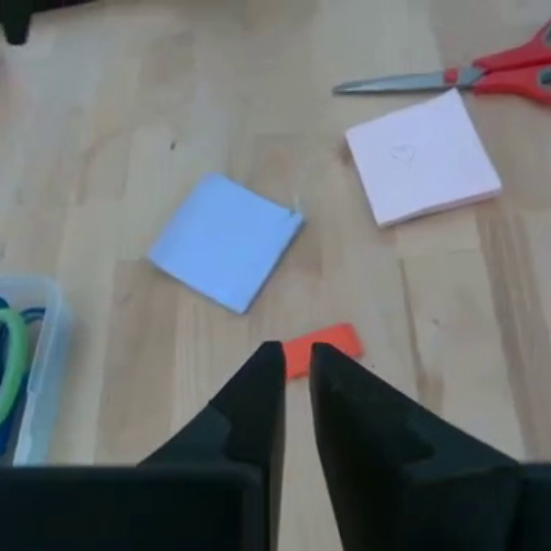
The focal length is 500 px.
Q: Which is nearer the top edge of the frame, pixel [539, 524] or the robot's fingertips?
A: the robot's fingertips
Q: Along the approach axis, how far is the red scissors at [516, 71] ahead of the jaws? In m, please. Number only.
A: 0.26
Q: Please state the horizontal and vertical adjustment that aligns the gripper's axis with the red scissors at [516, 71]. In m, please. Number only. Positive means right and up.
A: [+0.16, +0.07]
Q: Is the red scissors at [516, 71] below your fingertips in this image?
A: no
